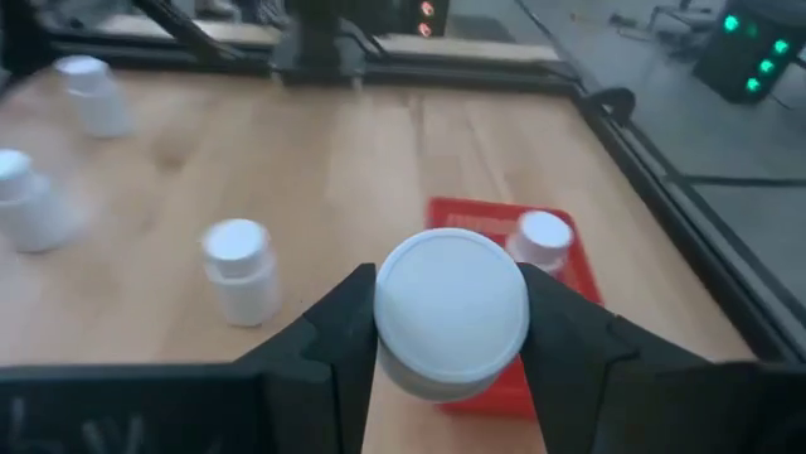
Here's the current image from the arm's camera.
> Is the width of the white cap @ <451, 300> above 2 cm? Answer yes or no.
yes
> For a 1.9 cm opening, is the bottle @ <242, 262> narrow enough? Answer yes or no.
no
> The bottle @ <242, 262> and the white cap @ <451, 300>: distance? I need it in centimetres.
roughly 19 cm
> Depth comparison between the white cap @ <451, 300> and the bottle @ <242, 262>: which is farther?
the bottle
